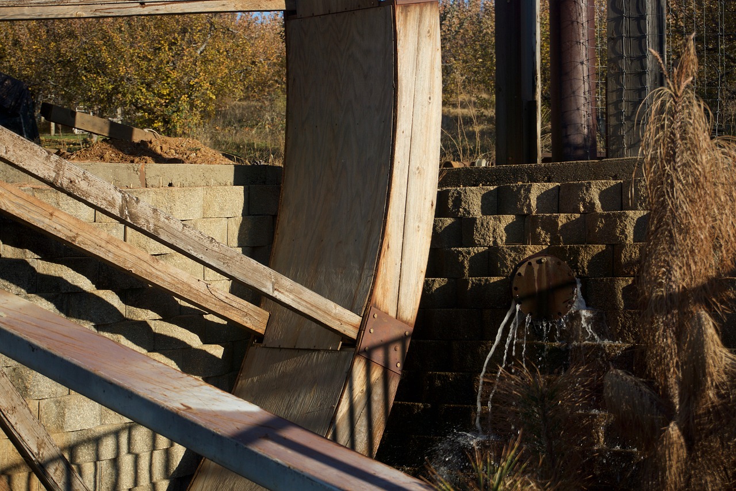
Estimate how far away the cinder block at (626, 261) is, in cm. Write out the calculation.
Edge pixels: (628, 243), (628, 276)
Real size: about 21.2 cm
Size in the image = 276 - 243 = 33 px
Focal length: about 720 px
Distance from the camera = focal length * real size / size in the image = 720 * 21.2 / 33 = 462.5 cm
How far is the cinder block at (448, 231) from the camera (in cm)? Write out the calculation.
Edge pixels: (432, 232), (461, 232)
Real size: about 22.0 cm
Size in the image = 461 - 432 = 29 px
Distance from the camera = focal length * real size / size in the image = 720 * 22.0 / 29 = 546.2 cm
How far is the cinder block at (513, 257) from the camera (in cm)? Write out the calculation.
Edge pixels: (489, 249), (545, 249)
Real size: about 38.6 cm
Size in the image = 545 - 489 = 56 px
Distance from the camera = focal length * real size / size in the image = 720 * 38.6 / 56 = 496.3 cm
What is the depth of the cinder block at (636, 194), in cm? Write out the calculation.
Edge pixels: (635, 178), (635, 210)
Real size: about 21.1 cm
Size in the image = 210 - 178 = 32 px
Distance from the camera = focal length * real size / size in the image = 720 * 21.1 / 32 = 474.8 cm
